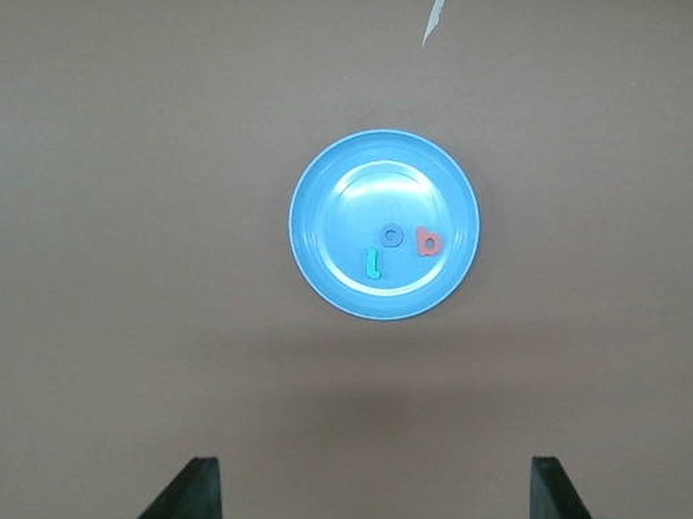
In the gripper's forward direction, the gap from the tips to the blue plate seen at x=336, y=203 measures 16 in.
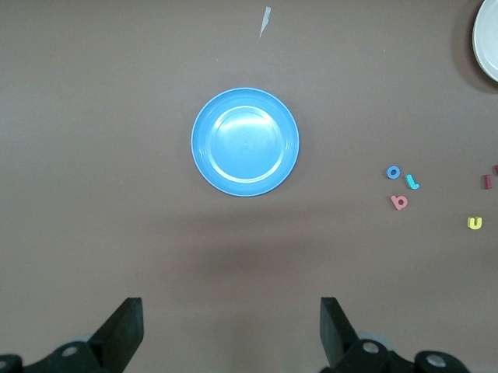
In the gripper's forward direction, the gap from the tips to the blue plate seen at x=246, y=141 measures 16 in.
